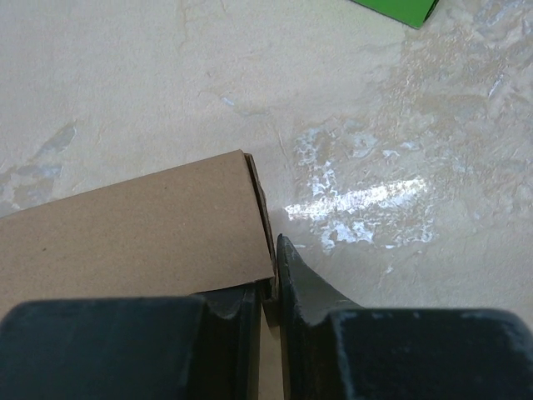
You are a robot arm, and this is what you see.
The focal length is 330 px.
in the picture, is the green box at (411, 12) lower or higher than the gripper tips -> higher
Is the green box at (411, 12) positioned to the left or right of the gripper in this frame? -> right
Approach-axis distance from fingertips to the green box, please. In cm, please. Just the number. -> 12.8
